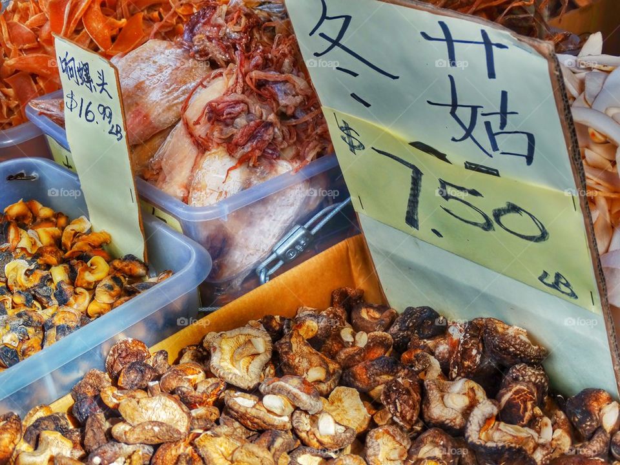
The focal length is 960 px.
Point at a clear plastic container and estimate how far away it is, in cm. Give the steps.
Position in the image: (243, 219)
Endpoints: (29, 115), (357, 232)
Span in pixels = √((357 - 29)² + (232 - 115)²) = 348 px
Real span ≈ 29.2 cm
Depth = focal length × real span / span in pixels = 960 × 29.2 / 348 = 80.6 cm
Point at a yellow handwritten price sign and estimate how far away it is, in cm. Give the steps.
Position in the image: (467, 210)
Endpoints: (333, 140), (593, 274)
Span in pixels = √((593 - 333)² + (274 - 140)²) = 292 px
Real span ≈ 19.2 cm
Depth = focal length × real span / span in pixels = 960 × 19.2 / 292 = 63.1 cm
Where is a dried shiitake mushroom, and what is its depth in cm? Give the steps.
Position in the image: (307, 359)
Endpoints: (286, 334), (332, 389)
Span in pixels = √((332 - 286)² + (389 - 334)²) = 72 px
Real span ≈ 4.9 cm
Depth = focal length × real span / span in pixels = 960 × 4.9 / 72 = 65.3 cm
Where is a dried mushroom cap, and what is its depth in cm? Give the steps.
Position in the image: (152, 420)
Endpoints: (112, 427), (191, 416)
Span in pixels = √((191 - 112)² + (427 - 416)²) = 80 px
Real span ≈ 5.0 cm
Depth = focal length × real span / span in pixels = 960 × 5.0 / 80 = 60.0 cm
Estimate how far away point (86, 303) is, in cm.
76.6
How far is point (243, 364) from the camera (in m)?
0.655
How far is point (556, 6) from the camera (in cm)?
92.8
